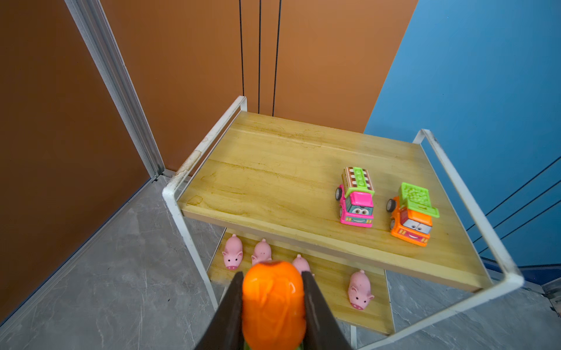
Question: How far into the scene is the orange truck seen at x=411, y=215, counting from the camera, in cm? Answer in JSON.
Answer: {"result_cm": 17.4}

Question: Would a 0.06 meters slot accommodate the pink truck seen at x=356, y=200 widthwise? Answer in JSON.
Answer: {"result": true}

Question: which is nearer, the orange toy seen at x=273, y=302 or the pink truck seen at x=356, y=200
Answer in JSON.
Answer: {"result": "orange toy"}

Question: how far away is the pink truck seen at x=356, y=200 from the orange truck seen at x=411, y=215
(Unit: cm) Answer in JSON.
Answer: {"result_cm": 4.9}

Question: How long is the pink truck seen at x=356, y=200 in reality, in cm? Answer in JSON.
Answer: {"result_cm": 5.5}

